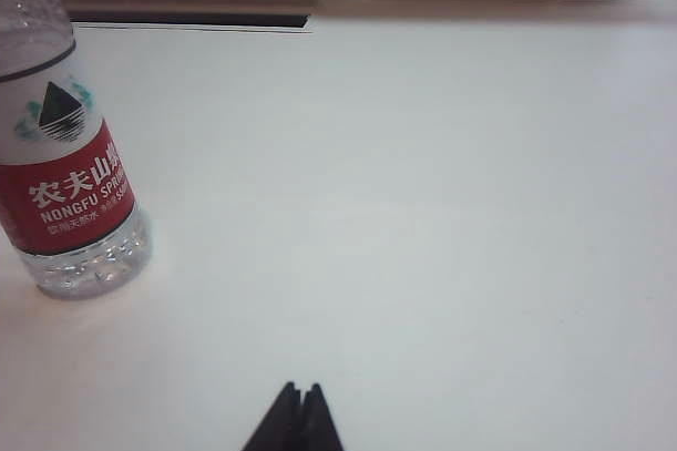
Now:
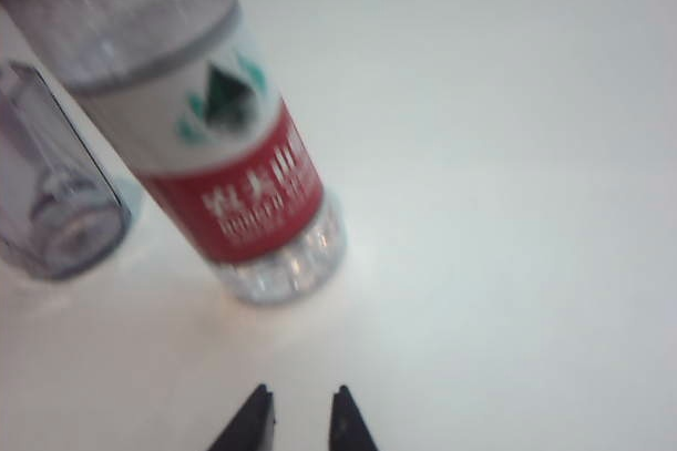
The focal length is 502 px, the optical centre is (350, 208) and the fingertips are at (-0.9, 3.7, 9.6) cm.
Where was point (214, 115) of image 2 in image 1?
[48, 122]
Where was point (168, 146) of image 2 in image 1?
[7, 143]
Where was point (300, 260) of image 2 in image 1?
[109, 257]
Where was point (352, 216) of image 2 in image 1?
[159, 230]
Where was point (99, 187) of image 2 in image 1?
out of view
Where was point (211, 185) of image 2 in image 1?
[37, 179]
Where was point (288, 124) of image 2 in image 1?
[107, 140]
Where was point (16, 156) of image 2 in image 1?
out of view
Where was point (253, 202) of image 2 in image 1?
[72, 196]
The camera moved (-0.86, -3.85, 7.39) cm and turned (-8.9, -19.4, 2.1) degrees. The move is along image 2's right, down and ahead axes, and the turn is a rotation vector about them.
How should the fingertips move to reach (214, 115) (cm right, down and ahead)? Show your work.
Match in image 1: (48, 122)
Lens distortion: small
Without the rotation = (48, 122) rotated by (8.9, 19.4, -2.1) degrees = (237, 62)
Disparity in y = 62 - 115 = -53 px
Pixels from centre = 62 - 208 = -146 px
Depth = (focal length × move down - pixels from centre × move ahead) / disparity = (502 × (-3.85) - (-146) × 7.39) / (-53) = (-1932.7 - (-1078.94)) / (-53) = -853.76 / (-53) = 16.1 cm
Right of the camera = (x - centre x) × depth / focal length = (214 - 350) × 16.1 / 502 = -4.4 cm
Down from the camera = (y - centre y) × depth / focal length = (115 - 208) × 16.1 / 502 = -3.0 cm
Offset = (right, down, depth) - fingertips = (-4.4, -3.0, 16.1) - (-0.9, 3.7, 9.6) = (-3.5, -6.7, 6.5) cm
Between the fingers? no
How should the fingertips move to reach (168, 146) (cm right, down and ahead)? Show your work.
Match in image 1: (7, 143)
Lens distortion: small
Without the rotation = (7, 143) rotated by (8.9, 19.4, -2.1) degrees = (207, 85)
Disparity in y = 85 - 146 = -61 px
Pixels from centre = 85 - 208 = -123 px
Depth = (focal length × move down - pixels from centre × move ahead) / disparity = (502 × (-3.85) - (-123) × 7.39) / (-61) = (-1932.7 - (-908.97)) / (-61) = -1023.73 / (-61) = 16.8 cm
Right of the camera = (x - centre x) × depth / focal length = (168 - 350) × 16.8 / 502 = -6.1 cm
Down from the camera = (y - centre y) × depth / focal length = (146 - 208) × 16.8 / 502 = -2.1 cm
Offset = (right, down, depth) - fingertips = (-6.1, -2.1, 16.8) - (-0.9, 3.7, 9.6) = (-5.2, -5.8, 7.2) cm
Between the fingers? no
